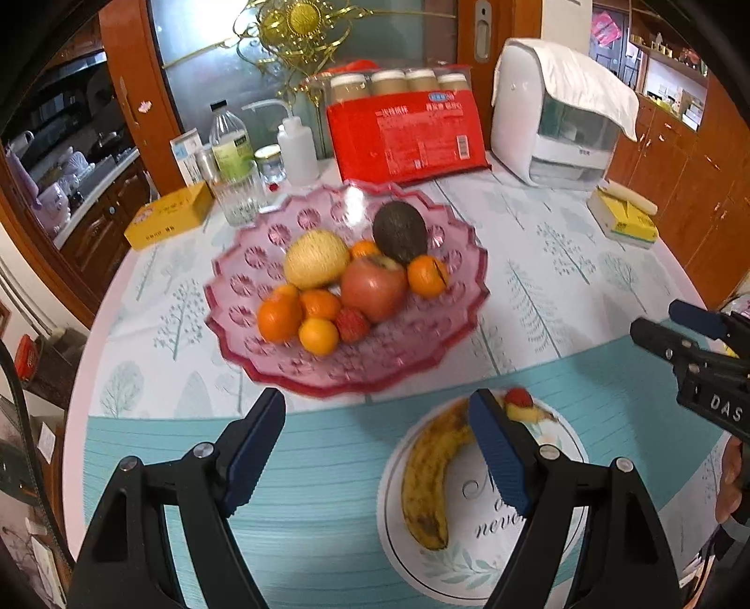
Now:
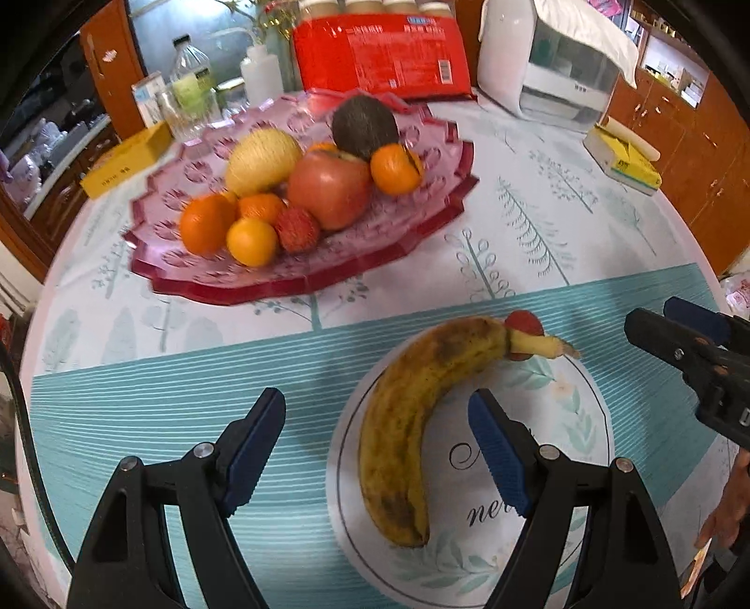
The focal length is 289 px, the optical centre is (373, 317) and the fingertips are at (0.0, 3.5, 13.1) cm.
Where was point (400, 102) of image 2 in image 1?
[427, 196]
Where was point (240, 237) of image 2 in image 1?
[310, 334]
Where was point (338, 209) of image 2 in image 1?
[383, 309]
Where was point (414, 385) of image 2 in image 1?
[439, 444]
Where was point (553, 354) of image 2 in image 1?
[537, 420]
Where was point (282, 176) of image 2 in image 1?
[335, 276]
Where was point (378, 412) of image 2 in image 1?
[416, 461]
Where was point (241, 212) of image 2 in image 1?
[306, 309]
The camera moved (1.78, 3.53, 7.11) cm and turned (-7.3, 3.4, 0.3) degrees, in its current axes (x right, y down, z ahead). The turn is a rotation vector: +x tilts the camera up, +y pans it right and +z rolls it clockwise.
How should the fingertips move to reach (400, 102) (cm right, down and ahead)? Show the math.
Same point in image 1: (427, 196)
Lens distortion: too large to triangulate
Depth ~ 22.4 cm
Right of the camera ~ 2.6 cm
Down from the camera ~ -21.1 cm
Offset = (right, down, depth) - fingertips = (2.6, -21.1, 22.4) - (0.0, 3.5, 13.1) = (2.6, -24.6, 9.3) cm
Would closing now pinch that exact spot? no
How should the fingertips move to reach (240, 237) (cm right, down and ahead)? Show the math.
Same point in image 1: (310, 334)
Lens distortion: too large to triangulate
Depth ~ 16.7 cm
Right of the camera ~ -8.5 cm
Down from the camera ~ -5.2 cm
Offset = (right, down, depth) - fingertips = (-8.5, -5.2, 16.7) - (0.0, 3.5, 13.1) = (-8.5, -8.7, 3.6) cm
Would closing now pinch that exact spot? no
